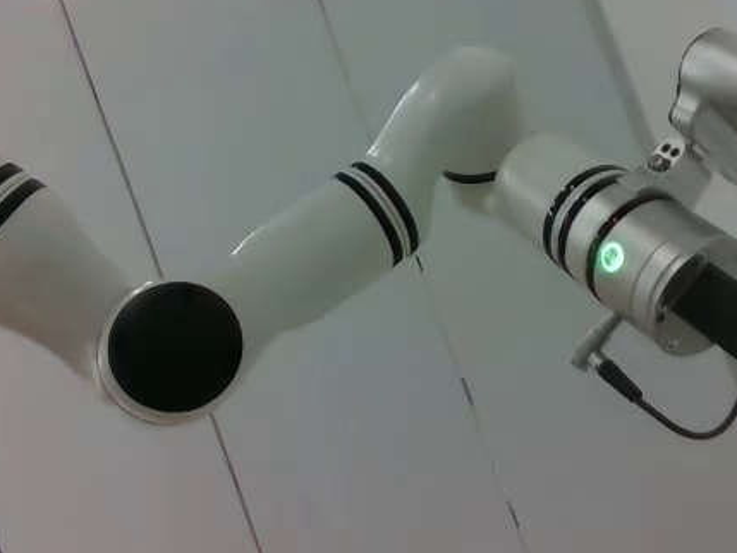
**Question:** Depth to point [231, 30], please. Use cm. No need to be exact. Digits only.
**Answer:** 141

**Question:** Distance of point [138, 249] from the lens in cm? No need to be exact. Digits only.
**Answer:** 141

**Question:** From this vantage point, how far off is point [480, 447] in cm? No need to be exact. Digits only.
**Answer:** 138

**Question:** Please give distance of point [354, 57] from point [231, 30]. Use cm. No need to be exact. Digits only.
**Answer:** 17

**Question:** Tell me the distance from the viewpoint to point [186, 512]. Use cm. No need to be exact. Digits only.
**Answer:** 140

**Question:** For the log: distance between point [138, 249] and point [554, 55] in cm? No need to be exact. Digits only.
**Answer:** 62

**Question:** How far is point [428, 546] from point [480, 447] in cm? No need to be exact. Digits only.
**Answer:** 14

